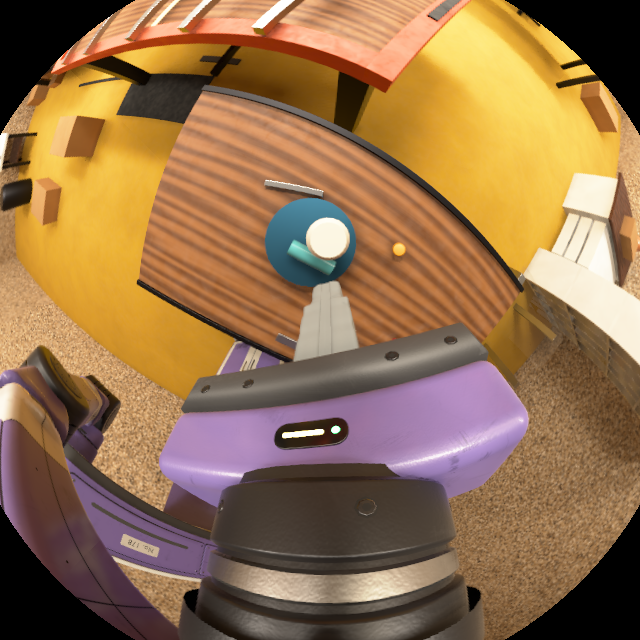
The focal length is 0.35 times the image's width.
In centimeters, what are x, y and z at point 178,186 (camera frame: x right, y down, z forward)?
(-46.0, -43.4, 52.9)

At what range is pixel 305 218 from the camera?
0.56 m

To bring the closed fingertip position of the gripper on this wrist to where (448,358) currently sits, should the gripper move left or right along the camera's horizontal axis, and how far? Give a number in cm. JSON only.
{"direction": "right", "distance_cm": 3.0}

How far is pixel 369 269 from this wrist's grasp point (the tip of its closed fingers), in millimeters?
520

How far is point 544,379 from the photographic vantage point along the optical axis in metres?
1.58

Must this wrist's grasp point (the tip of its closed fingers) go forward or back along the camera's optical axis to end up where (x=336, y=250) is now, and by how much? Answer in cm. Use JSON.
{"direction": "forward", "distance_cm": 29.2}

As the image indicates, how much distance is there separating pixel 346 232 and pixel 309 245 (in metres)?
0.09

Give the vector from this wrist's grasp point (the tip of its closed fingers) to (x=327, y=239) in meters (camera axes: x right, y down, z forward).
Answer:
(0.009, -0.156, 0.280)

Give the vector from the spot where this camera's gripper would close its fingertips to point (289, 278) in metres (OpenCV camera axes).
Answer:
(-0.098, -0.103, 0.465)

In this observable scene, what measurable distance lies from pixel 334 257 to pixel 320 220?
0.09 m

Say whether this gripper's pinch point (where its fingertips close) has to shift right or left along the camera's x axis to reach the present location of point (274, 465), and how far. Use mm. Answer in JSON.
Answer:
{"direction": "left", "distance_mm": 18}

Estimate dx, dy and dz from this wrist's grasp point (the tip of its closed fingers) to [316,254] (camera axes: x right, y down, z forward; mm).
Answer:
(-16, -127, 301)

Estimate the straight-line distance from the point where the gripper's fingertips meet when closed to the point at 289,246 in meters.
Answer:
0.47

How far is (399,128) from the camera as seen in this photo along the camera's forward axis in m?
1.02

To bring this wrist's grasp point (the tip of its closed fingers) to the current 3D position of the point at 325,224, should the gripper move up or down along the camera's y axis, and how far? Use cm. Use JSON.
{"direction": "up", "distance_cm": 18.6}

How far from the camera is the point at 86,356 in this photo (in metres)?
1.74

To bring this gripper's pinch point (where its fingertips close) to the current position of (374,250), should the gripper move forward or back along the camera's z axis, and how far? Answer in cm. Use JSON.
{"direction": "forward", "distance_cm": 45.1}

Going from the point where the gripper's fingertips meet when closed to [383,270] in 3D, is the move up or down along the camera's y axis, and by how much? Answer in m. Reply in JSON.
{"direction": "up", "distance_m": 0.135}

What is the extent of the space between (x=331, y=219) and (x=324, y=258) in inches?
3.57

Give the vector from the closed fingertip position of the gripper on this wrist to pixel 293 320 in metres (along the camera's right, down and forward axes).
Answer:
(-0.099, 0.022, 0.575)
